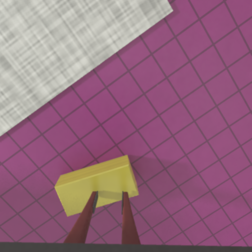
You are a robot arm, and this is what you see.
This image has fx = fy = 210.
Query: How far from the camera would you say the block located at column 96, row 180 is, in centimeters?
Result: Approx. 13.2 cm.
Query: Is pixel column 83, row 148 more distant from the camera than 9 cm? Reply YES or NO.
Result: YES.
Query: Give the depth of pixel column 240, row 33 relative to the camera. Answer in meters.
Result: Approx. 0.133 m.
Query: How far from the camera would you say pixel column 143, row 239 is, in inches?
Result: Approx. 6.5 in.
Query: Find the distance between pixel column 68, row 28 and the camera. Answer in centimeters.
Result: Approx. 12.5 cm.
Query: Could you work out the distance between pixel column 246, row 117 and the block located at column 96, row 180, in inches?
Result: Approx. 4.3 in.
